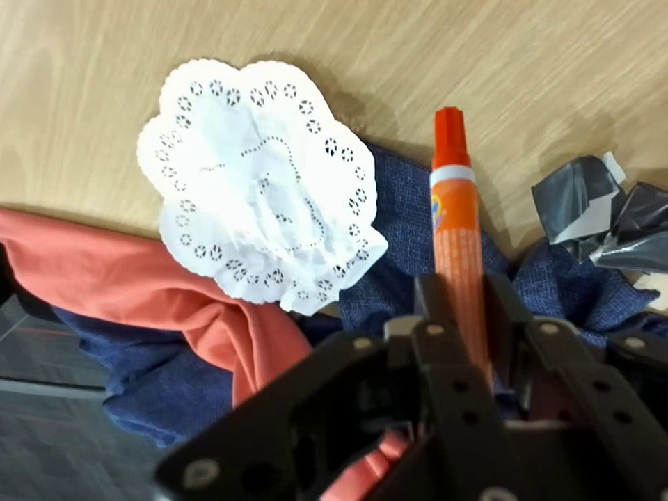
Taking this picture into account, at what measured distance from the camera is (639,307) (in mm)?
377

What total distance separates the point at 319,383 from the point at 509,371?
58 mm

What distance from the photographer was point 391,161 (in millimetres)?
391

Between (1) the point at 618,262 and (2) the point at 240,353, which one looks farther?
(2) the point at 240,353

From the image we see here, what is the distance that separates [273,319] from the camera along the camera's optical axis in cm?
48.5

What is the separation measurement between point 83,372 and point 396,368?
2.31 m

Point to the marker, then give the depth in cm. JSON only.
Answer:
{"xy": [455, 208], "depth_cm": 16.9}

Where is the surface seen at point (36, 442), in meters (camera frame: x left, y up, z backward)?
(1.510, -0.978, -2.711)

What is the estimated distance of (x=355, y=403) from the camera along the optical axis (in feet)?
0.39

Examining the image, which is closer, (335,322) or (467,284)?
(467,284)

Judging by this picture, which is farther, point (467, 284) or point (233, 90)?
point (233, 90)

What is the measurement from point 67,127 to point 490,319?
45.9cm

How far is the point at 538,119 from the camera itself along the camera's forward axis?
350mm

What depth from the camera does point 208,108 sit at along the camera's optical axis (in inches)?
16.51

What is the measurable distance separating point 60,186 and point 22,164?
0.04 meters

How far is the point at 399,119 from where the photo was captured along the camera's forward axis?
0.38 metres

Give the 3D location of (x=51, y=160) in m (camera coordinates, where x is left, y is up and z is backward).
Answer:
(0.272, 0.087, -0.513)

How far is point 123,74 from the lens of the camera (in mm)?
431
